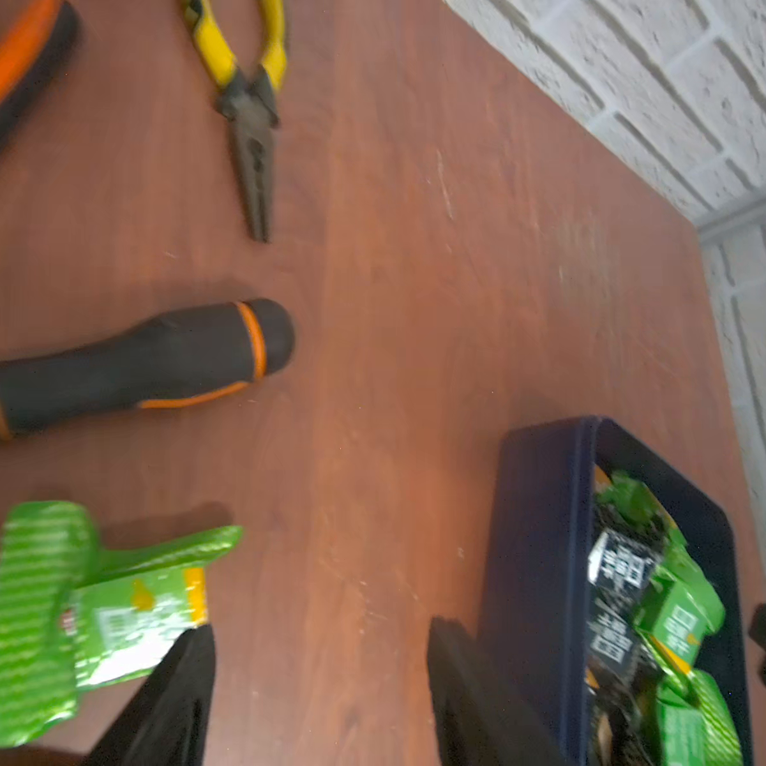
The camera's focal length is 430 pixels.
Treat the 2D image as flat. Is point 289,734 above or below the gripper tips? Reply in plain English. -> In the 2D image, point 289,734 is below the gripper tips.
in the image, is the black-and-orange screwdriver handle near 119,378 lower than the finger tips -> No.
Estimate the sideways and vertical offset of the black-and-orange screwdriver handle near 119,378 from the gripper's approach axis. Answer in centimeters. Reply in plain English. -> The in-plane displacement from the gripper axis to the black-and-orange screwdriver handle near 119,378 amounts to 7.1 centimeters left and 2.5 centimeters up.
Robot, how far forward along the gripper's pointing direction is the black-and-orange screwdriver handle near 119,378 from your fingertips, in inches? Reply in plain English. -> The remaining forward travel before the fingers are even with the black-and-orange screwdriver handle near 119,378 is 2.9 inches.
